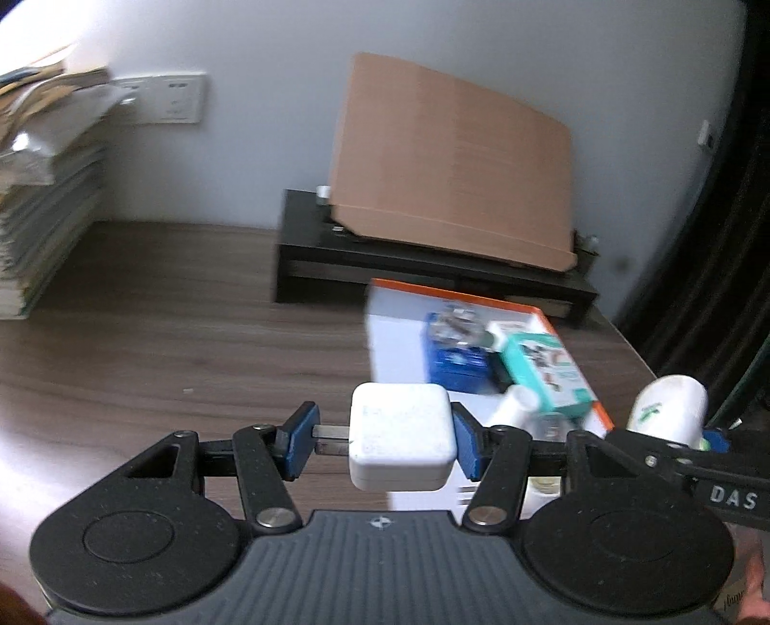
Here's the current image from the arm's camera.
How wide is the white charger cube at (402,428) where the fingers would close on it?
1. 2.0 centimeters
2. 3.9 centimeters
2. 3.9 centimeters
